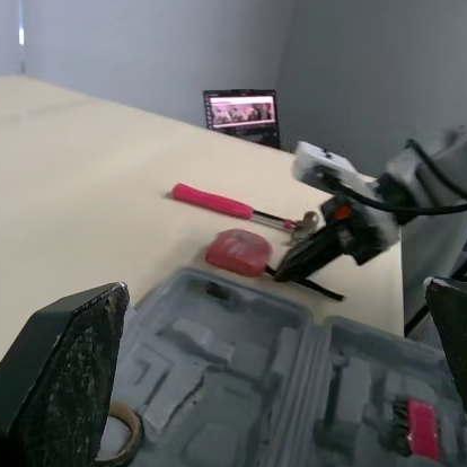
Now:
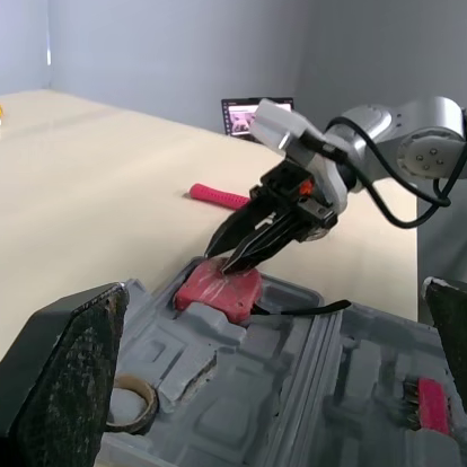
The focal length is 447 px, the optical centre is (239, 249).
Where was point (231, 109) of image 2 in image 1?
[213, 101]
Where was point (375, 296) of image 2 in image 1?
[362, 308]
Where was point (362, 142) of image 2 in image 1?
moved
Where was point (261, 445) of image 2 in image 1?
out of view
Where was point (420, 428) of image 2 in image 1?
[410, 454]
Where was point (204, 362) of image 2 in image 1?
[191, 384]
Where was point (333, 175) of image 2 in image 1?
moved
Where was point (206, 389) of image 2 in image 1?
[193, 413]
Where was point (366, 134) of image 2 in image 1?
moved
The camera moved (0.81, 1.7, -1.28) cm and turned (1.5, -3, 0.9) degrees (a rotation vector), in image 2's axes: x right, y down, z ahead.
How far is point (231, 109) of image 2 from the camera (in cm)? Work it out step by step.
Same point in image 1: (213, 101)
Lens distortion: small
Corrected for the turn = (213, 101) rotated by (-1.5, 3, -0.9) degrees = (234, 114)
Shift in y = 114 - 109 = 5 px, too small to triangulate
Estimated depth ≈ 106.4 cm
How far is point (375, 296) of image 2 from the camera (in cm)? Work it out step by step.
Same point in image 1: (362, 308)
Lens distortion: small
Corrected for the turn = (362, 308) rotated by (-1.5, 3, -0.9) degrees = (389, 319)
Shift in y = 319 - 296 = 23 px
Pixels from centre = 319 - 249 = 70 px
Depth = (focal length * move down - pixels from centre * move ahead) / shift = (447 * 1.7 - 70 * (-1.28)) / 23 = (759.9 - (-89.6)) / 23 = 849.5 / 23 = 36.9 cm
